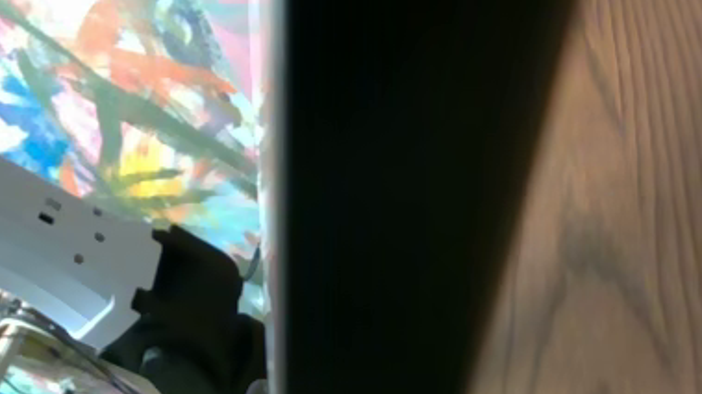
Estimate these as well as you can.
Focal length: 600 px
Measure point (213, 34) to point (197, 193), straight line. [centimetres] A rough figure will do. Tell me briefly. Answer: The distance separating point (213, 34) and point (197, 193) is roughly 42 cm.
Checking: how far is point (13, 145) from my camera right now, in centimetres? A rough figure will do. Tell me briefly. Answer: The depth of point (13, 145) is 117 cm.
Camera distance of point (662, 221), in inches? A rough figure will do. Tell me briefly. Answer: Point (662, 221) sits 13 in from the camera.
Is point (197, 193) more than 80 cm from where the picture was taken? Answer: Yep
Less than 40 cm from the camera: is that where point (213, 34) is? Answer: Nope
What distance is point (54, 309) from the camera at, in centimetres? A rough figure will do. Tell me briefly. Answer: In camera coordinates, point (54, 309) has a depth of 30 cm.
